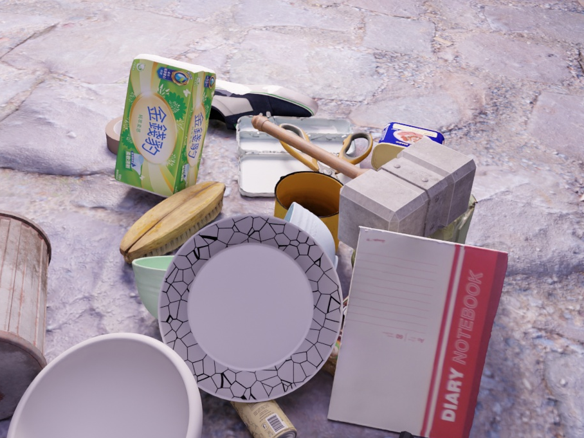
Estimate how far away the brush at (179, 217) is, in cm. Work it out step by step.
Edge pixels: (123, 257), (224, 185)
True size parallel to the image plane ≈ 17.5 cm
Size in the image = √((224 − 123)² + (257 − 185)²) = 124 px
Focal length ≈ 590 px
Distance = focal length × true size ÷ size in the image = 590 × 17.5 ÷ 124 = 83.3 cm
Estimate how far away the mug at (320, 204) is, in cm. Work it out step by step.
Edge pixels: (336, 179), (337, 252)
True size parallel to the image plane ≈ 10.2 cm
Size in the image = √((337 − 336)² + (252 − 179)²) = 73 px
Distance = focal length × true size ÷ size in the image = 590 × 10.2 ÷ 73 = 82.4 cm
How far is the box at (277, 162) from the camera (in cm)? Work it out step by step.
Edge pixels: (237, 148), (366, 148)
True size parallel to the image plane ≈ 21.7 cm
Size in the image = 366 − 237 = 129 px
Distance = focal length × true size ÷ size in the image = 590 × 21.7 ÷ 129 = 99.2 cm
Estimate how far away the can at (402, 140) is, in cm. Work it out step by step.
Edge pixels: (370, 162), (442, 134)
True size parallel to the image plane ≈ 13.3 cm
Size in the image = √((442 − 370)² + (162 − 134)²) = 77 px
Distance = focal length × true size ÷ size in the image = 590 × 13.3 ÷ 77 = 101.9 cm
